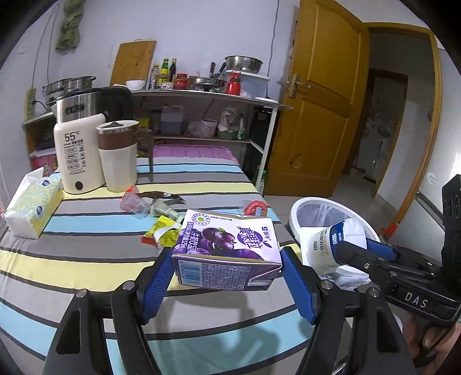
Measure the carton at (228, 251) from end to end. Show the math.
True size: about 6.8 cm
Edges: (174, 246), (280, 257)
Size in pixels = sqrt((280 - 174)^2 + (257 - 246)^2) = 107 px
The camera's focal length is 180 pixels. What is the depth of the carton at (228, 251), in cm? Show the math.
Distance = focal length * true size / size in pixels = 180 * 6.8 / 107 = 11.4 cm
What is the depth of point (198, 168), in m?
0.462
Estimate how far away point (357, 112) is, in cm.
111.0
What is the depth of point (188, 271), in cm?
10.7
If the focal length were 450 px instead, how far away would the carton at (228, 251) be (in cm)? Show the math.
Distance = focal length * true size / size in pixels = 450 * 6.8 / 107 = 28.6 cm
